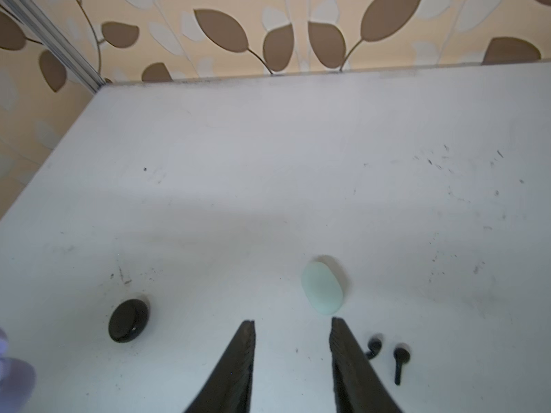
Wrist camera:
Q1. What distance is the closed pale-mint oval plastic case at 322,287 from the camera at? A rough figure will do.
A1. 274 millimeters

Q2. What distance is the closed black round case at 128,320 from the camera at? A rough figure will do.
A2. 320 millimeters

Q3. What distance is point 380,18 from the camera at? A rough figure will do.
A3. 406 millimeters

Q4. What distance is point 241,30 from the camera at? A rough figure will do.
A4. 482 millimeters

Q5. What distance is point 418,148 from the camera at? A rough figure will do.
A5. 354 millimeters

Q6. What distance is point 466,353 from the camera at? A rough figure will do.
A6. 234 millimeters

Q7. Checking: how far is point 112,273 from my camera right now? A rough figure will do.
A7. 382 millimeters

